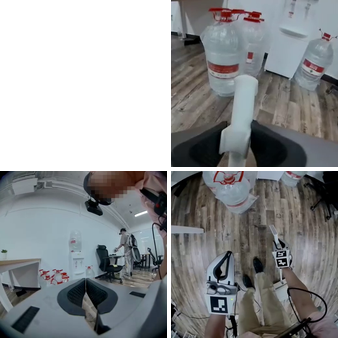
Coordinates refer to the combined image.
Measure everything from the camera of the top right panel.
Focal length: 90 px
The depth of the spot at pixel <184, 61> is 82.1 cm.
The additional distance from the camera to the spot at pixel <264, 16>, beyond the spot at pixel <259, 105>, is 21.9 cm.
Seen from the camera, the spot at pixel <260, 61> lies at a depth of 76.9 cm.
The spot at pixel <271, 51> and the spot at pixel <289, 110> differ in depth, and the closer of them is the spot at pixel <289, 110>.
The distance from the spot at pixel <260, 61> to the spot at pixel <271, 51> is 14.6 cm.
